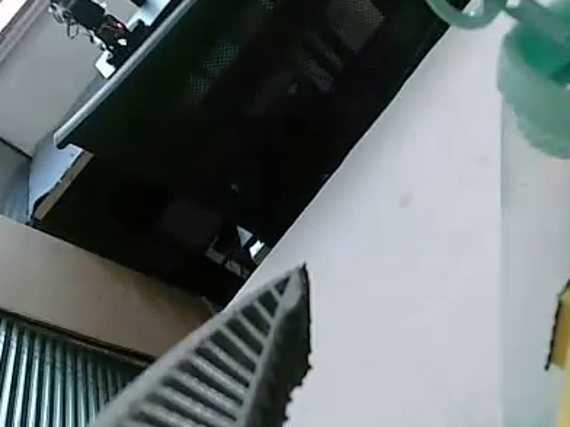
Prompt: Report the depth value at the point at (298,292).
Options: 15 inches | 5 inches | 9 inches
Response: 5 inches

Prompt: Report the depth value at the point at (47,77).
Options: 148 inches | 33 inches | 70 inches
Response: 70 inches

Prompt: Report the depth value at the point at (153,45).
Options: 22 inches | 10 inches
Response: 22 inches

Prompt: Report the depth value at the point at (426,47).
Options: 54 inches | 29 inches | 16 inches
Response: 29 inches

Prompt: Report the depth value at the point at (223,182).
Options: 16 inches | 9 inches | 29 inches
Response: 29 inches

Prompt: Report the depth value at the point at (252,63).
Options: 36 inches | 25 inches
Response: 25 inches

